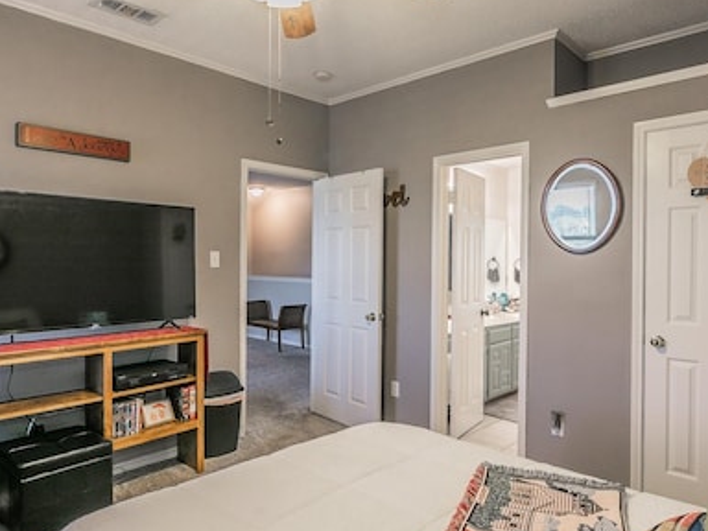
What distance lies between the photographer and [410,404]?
3894mm

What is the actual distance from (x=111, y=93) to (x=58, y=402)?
1.90 metres

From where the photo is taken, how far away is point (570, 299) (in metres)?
3.14

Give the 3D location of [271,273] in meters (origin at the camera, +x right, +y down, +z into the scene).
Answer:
(-1.36, 0.14, 8.33)

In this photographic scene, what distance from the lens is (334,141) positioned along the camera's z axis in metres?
4.49

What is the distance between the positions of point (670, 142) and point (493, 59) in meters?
1.28

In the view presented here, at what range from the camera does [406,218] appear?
3.95 m

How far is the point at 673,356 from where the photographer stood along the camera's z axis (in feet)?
9.03

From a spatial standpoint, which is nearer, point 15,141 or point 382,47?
point 15,141

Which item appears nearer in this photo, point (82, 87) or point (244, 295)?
point (82, 87)

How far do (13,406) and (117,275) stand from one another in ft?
2.80

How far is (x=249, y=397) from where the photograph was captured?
16.5 ft

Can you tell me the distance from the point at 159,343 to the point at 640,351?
9.22 feet

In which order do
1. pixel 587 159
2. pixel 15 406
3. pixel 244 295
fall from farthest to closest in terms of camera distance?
1. pixel 244 295
2. pixel 587 159
3. pixel 15 406

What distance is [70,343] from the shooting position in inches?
106

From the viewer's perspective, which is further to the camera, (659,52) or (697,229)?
(659,52)

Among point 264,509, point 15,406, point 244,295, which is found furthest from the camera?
point 244,295

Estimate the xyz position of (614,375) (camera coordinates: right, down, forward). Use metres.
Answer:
(1.54, 0.65, 2.96)

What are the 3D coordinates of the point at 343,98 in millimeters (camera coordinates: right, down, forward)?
(-88, -1460, 4397)

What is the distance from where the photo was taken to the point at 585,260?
10.1ft

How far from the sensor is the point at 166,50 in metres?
3.41

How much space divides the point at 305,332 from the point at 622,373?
207 inches

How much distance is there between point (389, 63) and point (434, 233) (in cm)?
128
